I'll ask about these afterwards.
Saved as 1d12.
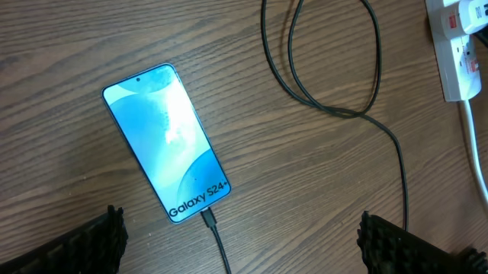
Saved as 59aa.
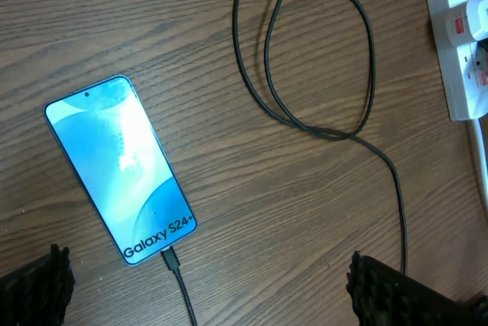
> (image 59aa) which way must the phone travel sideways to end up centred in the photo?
Right.
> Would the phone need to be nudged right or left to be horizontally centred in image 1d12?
Right.
